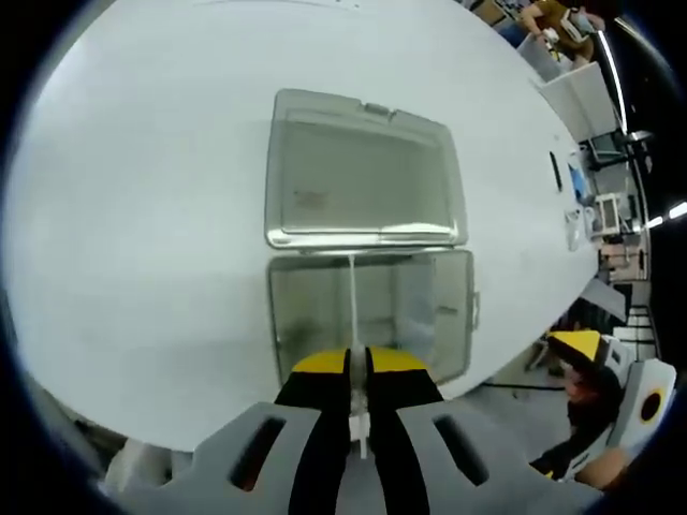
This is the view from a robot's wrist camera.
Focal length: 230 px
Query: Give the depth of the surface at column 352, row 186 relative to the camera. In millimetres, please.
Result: 167 mm
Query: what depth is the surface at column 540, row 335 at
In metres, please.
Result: 0.34 m
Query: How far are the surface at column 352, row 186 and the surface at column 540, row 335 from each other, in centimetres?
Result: 49 cm
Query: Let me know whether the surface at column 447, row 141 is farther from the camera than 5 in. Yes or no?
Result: yes
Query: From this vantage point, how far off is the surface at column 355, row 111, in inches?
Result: 6 in
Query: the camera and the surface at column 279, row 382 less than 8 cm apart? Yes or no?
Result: no
